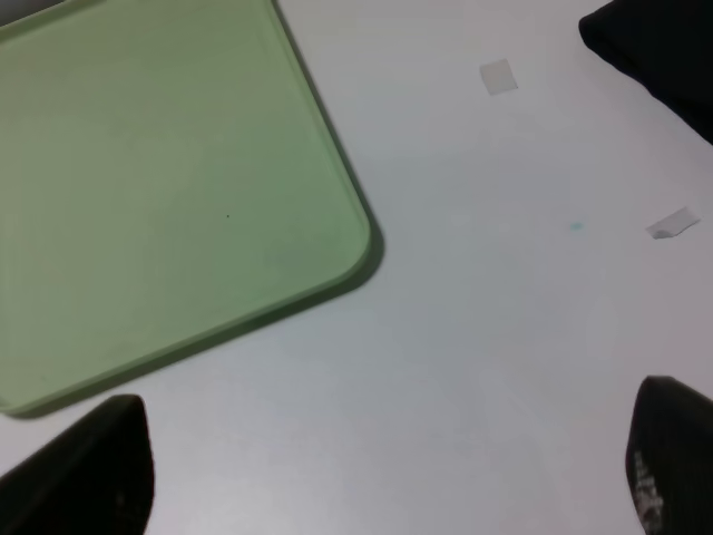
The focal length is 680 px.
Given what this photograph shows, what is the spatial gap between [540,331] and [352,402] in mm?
111

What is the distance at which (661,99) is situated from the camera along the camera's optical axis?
17.04 inches

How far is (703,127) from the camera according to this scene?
0.416m

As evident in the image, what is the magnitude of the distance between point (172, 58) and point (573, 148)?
1.053ft

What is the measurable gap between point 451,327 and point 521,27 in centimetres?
24.0

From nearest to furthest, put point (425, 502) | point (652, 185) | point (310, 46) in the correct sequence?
1. point (425, 502)
2. point (652, 185)
3. point (310, 46)

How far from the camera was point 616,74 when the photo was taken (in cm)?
45.3

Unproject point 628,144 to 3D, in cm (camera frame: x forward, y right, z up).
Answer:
(42.3, 16.9, 7.4)

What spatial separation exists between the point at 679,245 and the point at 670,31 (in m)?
0.158

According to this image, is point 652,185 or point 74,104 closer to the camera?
point 652,185

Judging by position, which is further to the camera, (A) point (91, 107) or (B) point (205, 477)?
(A) point (91, 107)

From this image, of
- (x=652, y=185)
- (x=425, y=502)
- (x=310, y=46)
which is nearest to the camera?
(x=425, y=502)

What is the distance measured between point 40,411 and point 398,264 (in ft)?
0.763

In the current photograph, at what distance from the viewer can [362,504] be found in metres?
0.347

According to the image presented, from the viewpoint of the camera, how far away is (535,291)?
1.269ft

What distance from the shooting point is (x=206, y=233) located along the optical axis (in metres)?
0.451

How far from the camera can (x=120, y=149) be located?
0.506 meters

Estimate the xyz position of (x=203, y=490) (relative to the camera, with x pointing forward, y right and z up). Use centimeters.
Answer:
(36.6, -8.2, -12.2)

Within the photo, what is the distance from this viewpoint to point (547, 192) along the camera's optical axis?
0.418m

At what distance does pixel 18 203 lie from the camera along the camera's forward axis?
1.642 feet

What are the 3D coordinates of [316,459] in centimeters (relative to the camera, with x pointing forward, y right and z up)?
(36.3, -2.1, -10.5)

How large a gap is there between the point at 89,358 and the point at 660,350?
0.329 meters

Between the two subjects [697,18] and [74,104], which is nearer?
[697,18]
